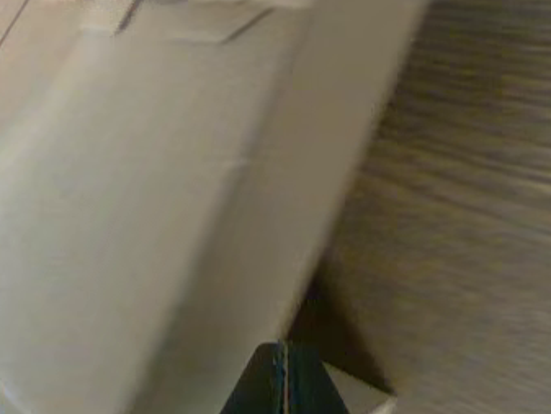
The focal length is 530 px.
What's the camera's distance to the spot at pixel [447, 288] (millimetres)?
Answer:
171 mm.
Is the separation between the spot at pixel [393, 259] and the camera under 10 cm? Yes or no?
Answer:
No.
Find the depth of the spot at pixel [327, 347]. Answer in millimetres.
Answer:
202 mm.
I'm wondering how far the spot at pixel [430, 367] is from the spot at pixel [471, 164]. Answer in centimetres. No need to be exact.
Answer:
7 cm.
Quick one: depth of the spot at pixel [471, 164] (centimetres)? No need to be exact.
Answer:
16 cm.
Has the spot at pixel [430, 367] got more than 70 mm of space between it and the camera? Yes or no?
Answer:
Yes.
